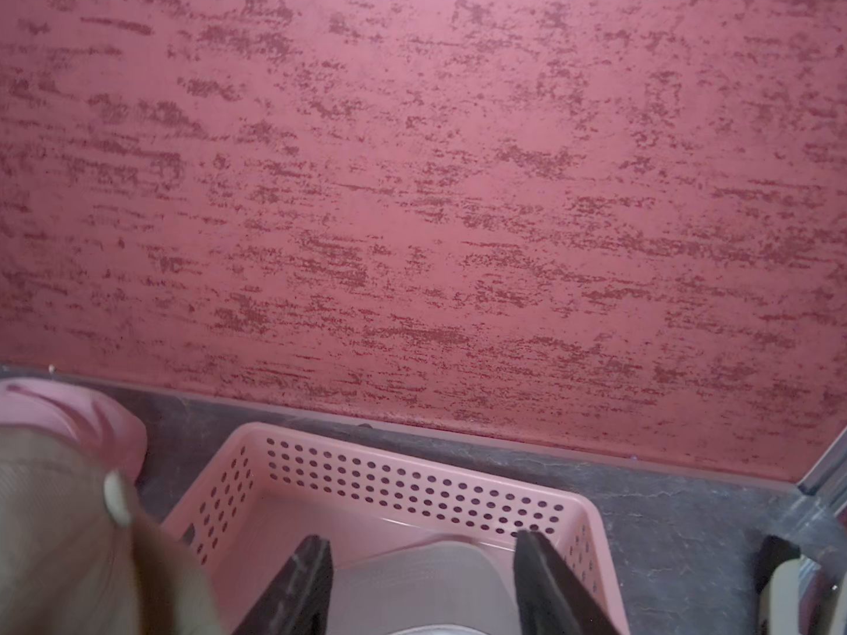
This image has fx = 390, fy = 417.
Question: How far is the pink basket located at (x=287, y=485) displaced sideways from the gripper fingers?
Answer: Roughly 13.9 cm left.

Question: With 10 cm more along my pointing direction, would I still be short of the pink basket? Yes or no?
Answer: Yes.

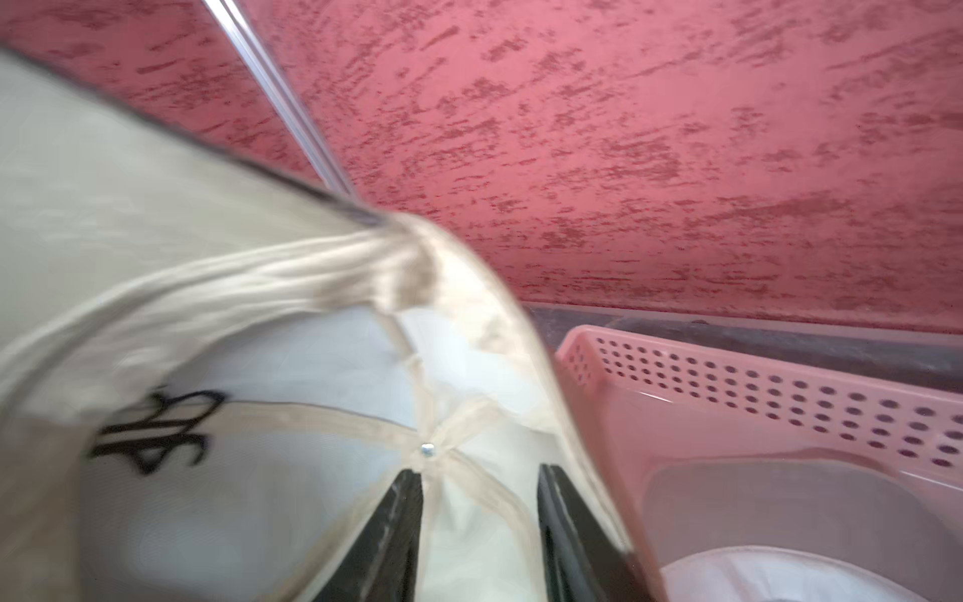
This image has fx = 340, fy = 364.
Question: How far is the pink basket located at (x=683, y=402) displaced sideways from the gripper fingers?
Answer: Roughly 21.3 cm right.

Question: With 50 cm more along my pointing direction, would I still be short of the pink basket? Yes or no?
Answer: No.

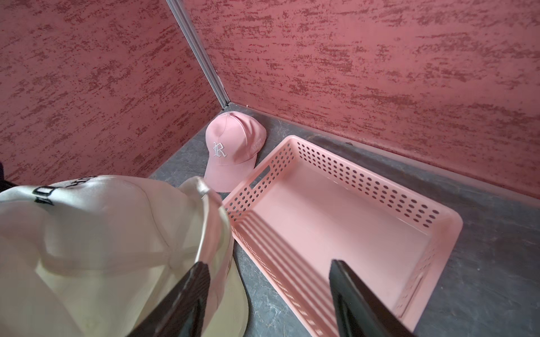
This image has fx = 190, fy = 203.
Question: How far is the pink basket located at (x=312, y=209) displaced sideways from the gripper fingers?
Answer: Roughly 9.9 cm right.

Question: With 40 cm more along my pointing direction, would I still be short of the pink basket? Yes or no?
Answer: No.

